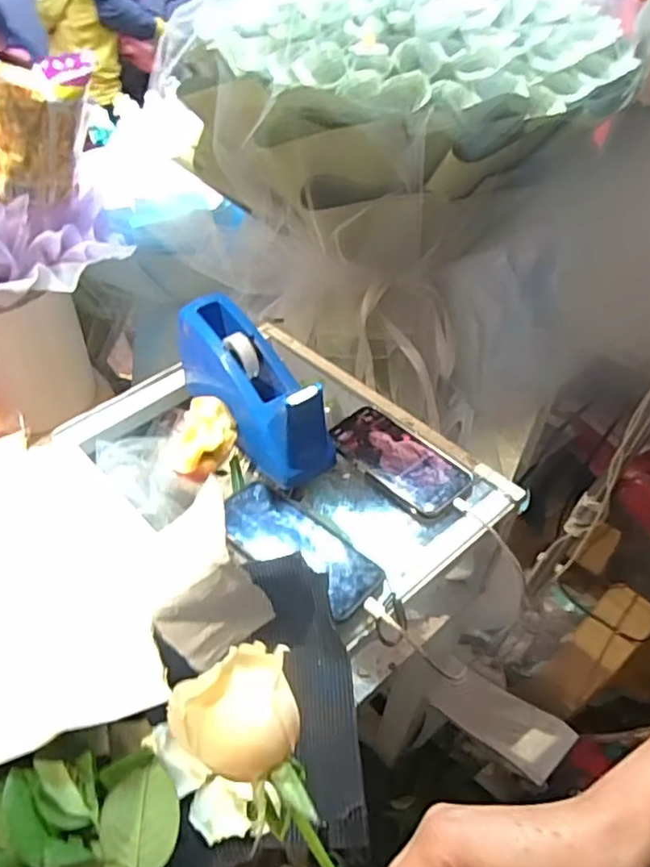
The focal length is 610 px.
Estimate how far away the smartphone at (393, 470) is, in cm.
62.0
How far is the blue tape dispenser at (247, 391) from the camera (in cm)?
63.8
